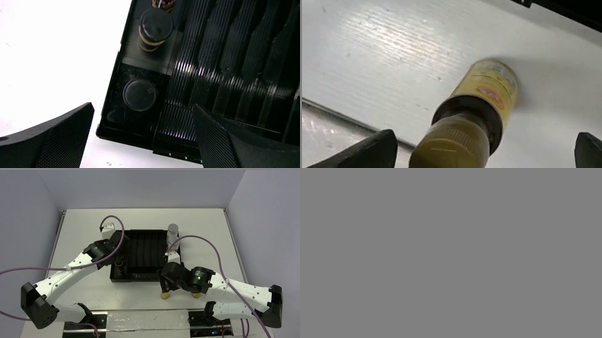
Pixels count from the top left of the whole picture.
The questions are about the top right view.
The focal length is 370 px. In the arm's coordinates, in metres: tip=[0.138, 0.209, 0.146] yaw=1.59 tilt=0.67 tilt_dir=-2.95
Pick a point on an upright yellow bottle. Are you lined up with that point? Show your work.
Upright yellow bottle: at (484, 94)
Where the gripper would land, going straight down: (488, 131)
Error right in the picture: about -0.008 m
Error up in the picture: about 0.010 m
Picture right, in the arm's axes = (cos(yaw), sin(yaw)) = (cos(1.59), sin(1.59)) = (-0.019, 1.000)
Picture up, in the arm's axes = (-sin(yaw), cos(yaw)) = (-1.000, -0.019)
Move = error right * picture right + error up * picture up = -0.008 * (-0.019, 1.000) + 0.010 * (-1.000, -0.019) = (-0.010, -0.008) m
New position = tip + move = (0.138, 0.209) + (-0.010, -0.008) = (0.128, 0.201) m
Distance to move = sqrt((-0.010)^2 + (-0.008)^2) = 0.013 m
Lined up (within 0.02 m)? 0.013 < 0.02, so yes
